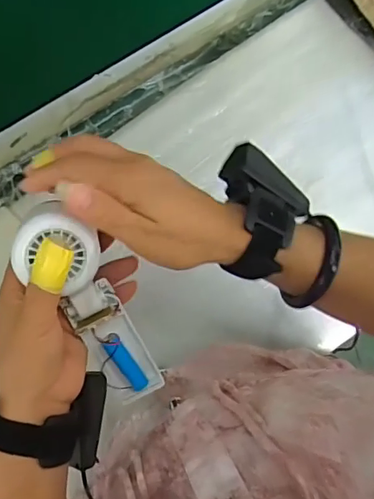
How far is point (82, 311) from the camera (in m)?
0.329
